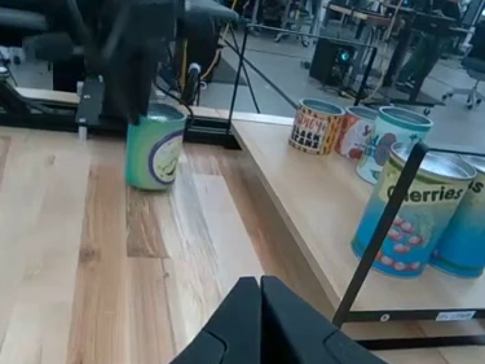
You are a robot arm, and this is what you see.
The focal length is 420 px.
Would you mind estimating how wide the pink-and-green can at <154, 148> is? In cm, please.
about 6.5 cm
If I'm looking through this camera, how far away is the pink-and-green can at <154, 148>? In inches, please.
about 18.8 in
